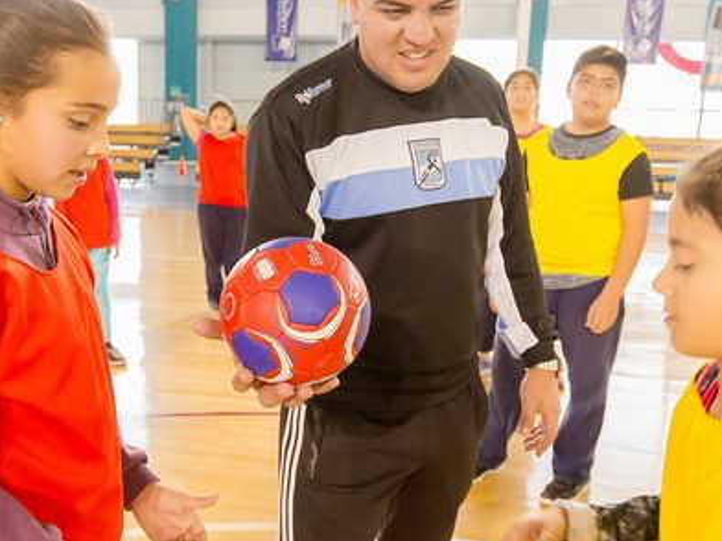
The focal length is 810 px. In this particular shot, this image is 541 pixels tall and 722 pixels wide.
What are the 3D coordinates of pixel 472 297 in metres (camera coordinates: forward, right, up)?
(1.76, 0.24, -0.06)

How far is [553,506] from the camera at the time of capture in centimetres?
129

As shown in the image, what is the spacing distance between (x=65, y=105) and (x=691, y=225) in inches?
33.5

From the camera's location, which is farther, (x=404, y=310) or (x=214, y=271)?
(x=214, y=271)

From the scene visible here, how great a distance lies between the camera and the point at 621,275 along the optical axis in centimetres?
304

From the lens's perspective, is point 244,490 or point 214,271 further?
point 214,271

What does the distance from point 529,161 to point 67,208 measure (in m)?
2.46

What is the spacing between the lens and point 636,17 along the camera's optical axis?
1293 centimetres

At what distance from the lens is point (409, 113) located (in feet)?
5.41

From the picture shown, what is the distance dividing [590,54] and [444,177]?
167 centimetres

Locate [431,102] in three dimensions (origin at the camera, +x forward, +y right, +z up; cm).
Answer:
(169, 15, 35)

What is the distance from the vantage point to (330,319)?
1.40 meters

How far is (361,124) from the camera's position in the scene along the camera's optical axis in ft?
5.31

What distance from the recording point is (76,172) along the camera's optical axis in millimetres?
1195

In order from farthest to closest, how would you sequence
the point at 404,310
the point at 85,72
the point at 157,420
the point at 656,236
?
the point at 656,236 > the point at 157,420 > the point at 404,310 > the point at 85,72

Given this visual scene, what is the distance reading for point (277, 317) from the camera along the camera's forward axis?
141 centimetres

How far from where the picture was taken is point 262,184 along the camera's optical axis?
159 cm

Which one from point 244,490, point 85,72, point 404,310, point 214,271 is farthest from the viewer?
point 214,271

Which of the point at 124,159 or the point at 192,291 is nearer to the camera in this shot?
the point at 192,291

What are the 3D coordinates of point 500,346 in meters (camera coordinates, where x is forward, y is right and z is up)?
(3.34, 0.58, -0.32)

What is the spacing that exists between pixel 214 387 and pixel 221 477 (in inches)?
49.4

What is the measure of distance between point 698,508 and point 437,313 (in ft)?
2.52

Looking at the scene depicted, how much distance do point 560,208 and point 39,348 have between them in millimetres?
2379
